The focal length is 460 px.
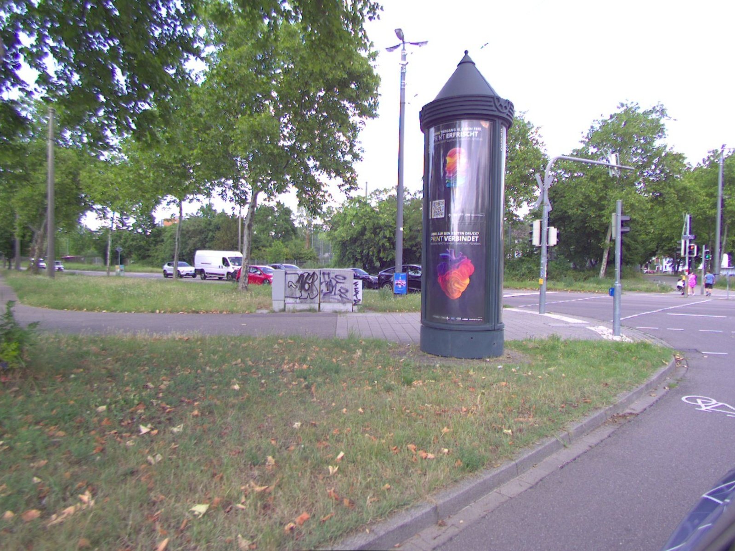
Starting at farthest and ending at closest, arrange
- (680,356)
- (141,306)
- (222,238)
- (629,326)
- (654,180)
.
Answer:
(222,238)
(654,180)
(141,306)
(629,326)
(680,356)

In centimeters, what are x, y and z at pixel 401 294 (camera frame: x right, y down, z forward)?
(147, 78, 1993)

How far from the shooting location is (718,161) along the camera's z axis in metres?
44.5

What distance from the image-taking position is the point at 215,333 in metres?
10.4

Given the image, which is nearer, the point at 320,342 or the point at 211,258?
the point at 320,342

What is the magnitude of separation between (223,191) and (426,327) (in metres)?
20.2

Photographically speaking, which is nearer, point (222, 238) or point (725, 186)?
point (725, 186)

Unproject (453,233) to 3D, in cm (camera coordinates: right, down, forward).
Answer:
(148, -71, 798)

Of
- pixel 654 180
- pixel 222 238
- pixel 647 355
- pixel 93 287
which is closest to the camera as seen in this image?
pixel 647 355

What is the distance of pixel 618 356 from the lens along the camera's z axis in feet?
24.8

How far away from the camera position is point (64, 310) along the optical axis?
14345 millimetres

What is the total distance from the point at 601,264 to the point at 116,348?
154ft

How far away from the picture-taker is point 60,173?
3562cm

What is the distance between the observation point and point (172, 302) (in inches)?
605

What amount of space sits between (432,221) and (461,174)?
936 mm

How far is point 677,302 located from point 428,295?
55.9ft

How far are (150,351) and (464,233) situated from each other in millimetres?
5476

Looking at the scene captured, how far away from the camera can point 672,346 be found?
936 centimetres

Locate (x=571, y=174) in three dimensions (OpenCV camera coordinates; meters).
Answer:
(19.23, -9.21, 43.75)

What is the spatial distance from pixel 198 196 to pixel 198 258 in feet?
50.6

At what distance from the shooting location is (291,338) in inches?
379

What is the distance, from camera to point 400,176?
19.7 meters

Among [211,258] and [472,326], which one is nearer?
[472,326]
